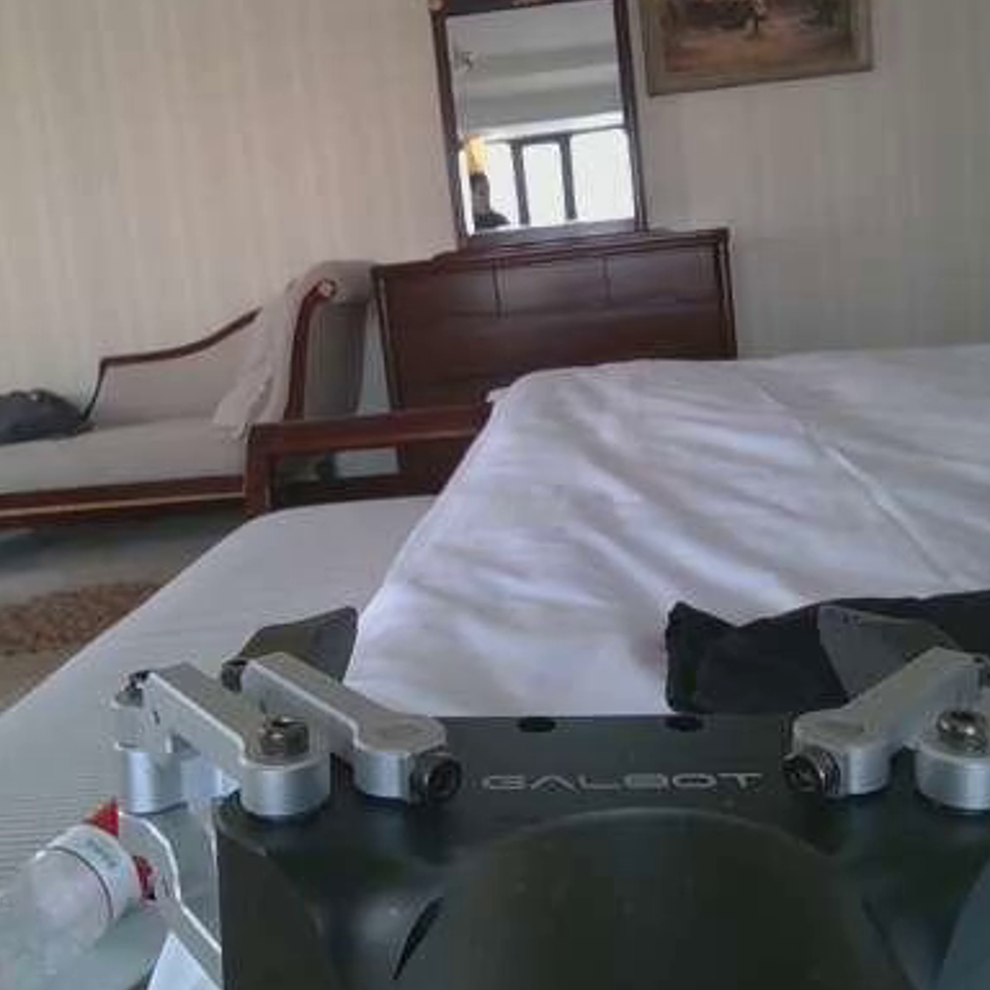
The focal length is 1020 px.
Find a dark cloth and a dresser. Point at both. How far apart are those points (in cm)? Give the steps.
Dark cloth: at (24, 413), depth: about 359.9 cm
Dresser: at (475, 318), depth: about 335.8 cm
Difference in the image plane: about 165.5 cm
Depth difference = 359.9 - 335.8 = 24.1 cm
Straight-line distance = sqrt(difference in the image plane^2 + depth difference^2) = sqrt(165.5^2 + 24.1^2) = 167.2 cm
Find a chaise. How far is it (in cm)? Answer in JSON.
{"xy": [150, 457], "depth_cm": 323.8}
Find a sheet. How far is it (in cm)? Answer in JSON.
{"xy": [756, 485], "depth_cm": 88.0}
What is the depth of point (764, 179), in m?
3.707
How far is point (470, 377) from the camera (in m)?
3.381
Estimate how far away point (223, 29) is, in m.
3.748
